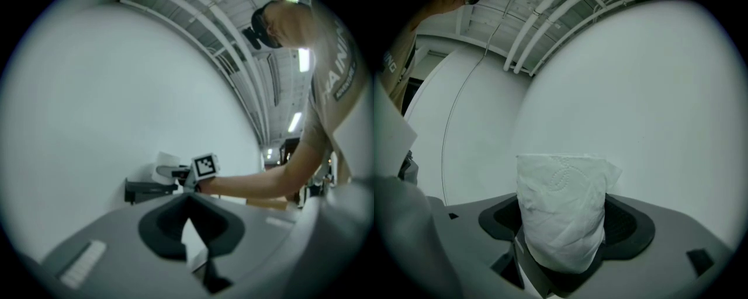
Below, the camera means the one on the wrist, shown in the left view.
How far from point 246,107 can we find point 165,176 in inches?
78.86

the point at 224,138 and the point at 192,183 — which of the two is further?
the point at 224,138

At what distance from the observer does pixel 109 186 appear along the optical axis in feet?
0.778

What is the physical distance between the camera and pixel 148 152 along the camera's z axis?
13.52 inches

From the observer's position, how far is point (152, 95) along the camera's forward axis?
36.3cm

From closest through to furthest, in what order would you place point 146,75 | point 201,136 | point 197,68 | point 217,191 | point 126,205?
point 217,191, point 126,205, point 146,75, point 201,136, point 197,68

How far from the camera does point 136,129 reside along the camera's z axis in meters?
0.316

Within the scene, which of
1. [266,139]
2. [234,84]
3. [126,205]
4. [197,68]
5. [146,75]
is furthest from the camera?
[266,139]

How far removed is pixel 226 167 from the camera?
2.694ft

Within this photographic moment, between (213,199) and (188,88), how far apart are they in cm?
65.9

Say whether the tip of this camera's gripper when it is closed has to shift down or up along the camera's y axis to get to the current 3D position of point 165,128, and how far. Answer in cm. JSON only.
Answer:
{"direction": "up", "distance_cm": 15.3}

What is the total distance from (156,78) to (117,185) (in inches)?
20.80

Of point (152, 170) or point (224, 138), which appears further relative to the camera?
point (224, 138)

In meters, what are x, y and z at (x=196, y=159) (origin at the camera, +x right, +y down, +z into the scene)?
(0.025, 0.028, 0.243)

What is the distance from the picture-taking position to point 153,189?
24.8 centimetres

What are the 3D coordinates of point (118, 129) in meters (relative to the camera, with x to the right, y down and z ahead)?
(-0.252, -0.072, 0.272)

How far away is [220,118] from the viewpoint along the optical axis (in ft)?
2.615

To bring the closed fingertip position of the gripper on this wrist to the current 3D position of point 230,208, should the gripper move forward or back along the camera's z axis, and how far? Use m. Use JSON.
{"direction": "back", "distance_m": 0.051}

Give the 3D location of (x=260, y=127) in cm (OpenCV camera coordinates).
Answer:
(232.5, -70.8, 232.3)

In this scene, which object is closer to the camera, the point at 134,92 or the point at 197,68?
the point at 134,92

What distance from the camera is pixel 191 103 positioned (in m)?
0.542

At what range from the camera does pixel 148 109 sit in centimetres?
35.0

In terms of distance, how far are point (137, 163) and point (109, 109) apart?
23.5cm

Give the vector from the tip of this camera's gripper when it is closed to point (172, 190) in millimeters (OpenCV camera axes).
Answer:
(-61, 90, 182)

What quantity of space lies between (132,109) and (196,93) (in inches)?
18.91

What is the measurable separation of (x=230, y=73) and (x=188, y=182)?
1.617 m

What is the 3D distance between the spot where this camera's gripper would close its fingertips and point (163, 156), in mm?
193
